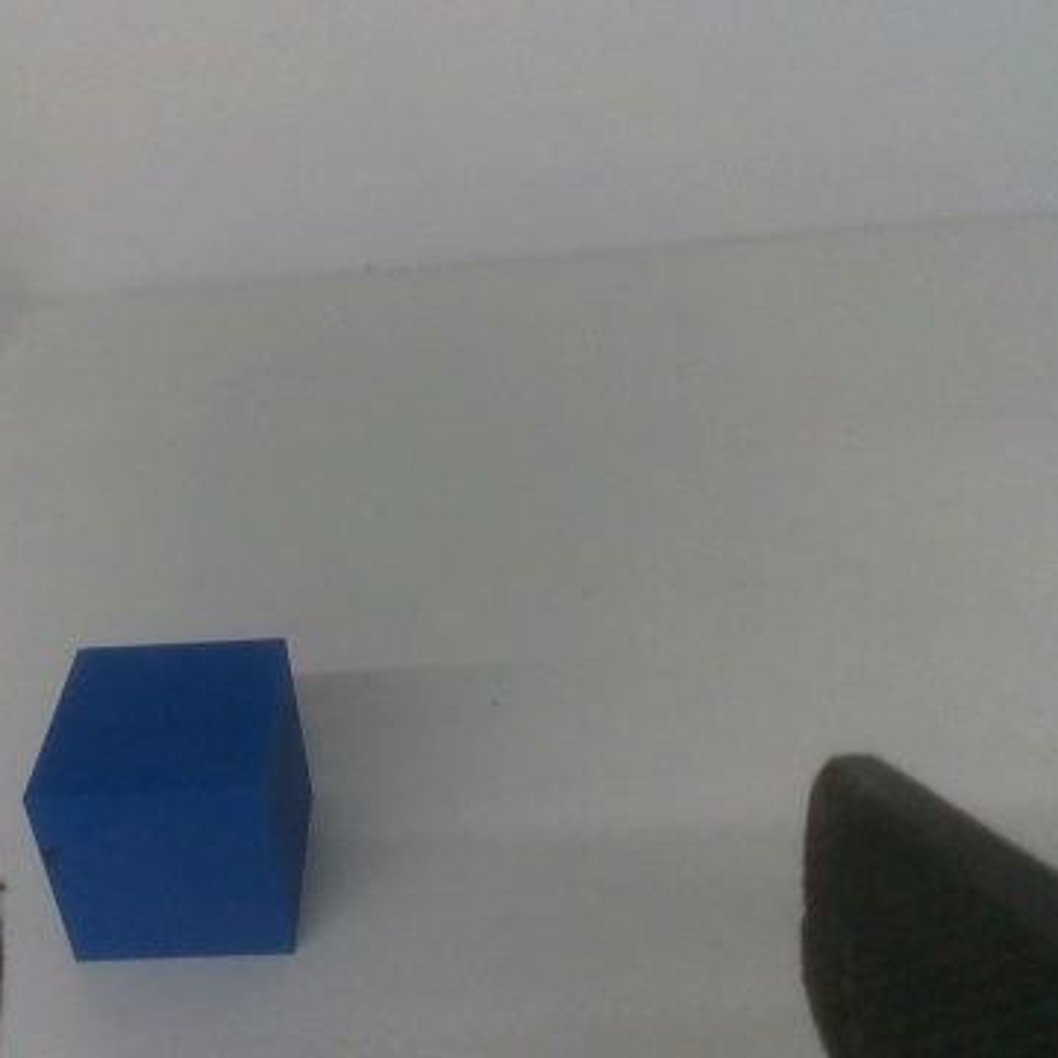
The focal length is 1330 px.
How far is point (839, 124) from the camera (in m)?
0.567
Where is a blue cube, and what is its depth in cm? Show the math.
Pixel: (171, 783)
Edges: (161, 647), (173, 955)
Size in the image = √((173 - 161)² + (955 - 647)²) = 308 px
Physical size ≈ 6.4 cm
Distance = focal length × physical size / size in the image = 1330 × 6.4 / 308 = 27.6 cm
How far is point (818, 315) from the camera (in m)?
0.524
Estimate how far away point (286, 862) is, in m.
0.273
